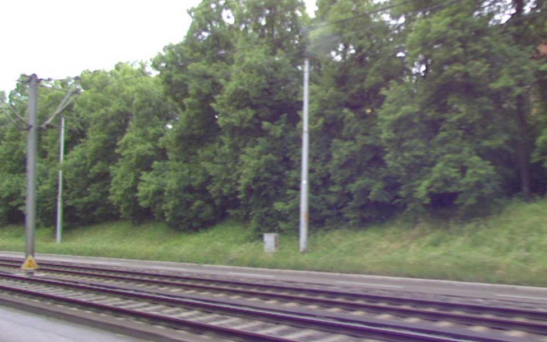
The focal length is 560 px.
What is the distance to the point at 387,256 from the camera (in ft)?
77.9

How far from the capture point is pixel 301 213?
28014mm

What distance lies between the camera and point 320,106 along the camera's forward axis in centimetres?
3203

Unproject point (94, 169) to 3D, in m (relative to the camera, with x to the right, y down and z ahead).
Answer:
(-14.74, -0.05, 50.25)

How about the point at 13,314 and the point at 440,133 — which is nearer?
the point at 13,314

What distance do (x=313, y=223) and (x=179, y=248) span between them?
33.8 ft

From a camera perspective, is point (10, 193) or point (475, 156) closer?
point (475, 156)

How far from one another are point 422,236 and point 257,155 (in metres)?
12.1

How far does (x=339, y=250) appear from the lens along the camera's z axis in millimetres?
26002

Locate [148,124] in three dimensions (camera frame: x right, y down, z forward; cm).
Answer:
(-995, -359, 4857)

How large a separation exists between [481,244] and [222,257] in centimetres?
1554

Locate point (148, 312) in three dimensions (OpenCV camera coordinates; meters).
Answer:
(-2.51, 2.81, 11.78)

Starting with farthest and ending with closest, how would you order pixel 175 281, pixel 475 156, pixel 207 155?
1. pixel 207 155
2. pixel 475 156
3. pixel 175 281

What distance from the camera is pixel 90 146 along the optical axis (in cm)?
5041

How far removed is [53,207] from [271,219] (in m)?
28.4

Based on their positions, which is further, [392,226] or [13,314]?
[392,226]

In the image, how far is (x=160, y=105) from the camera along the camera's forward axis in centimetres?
4713

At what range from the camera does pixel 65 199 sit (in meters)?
53.3

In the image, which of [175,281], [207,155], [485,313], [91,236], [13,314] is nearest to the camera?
[485,313]

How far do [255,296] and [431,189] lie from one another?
12708mm

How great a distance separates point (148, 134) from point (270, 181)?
57.8ft

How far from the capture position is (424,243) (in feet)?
76.5

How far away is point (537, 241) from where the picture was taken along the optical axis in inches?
772
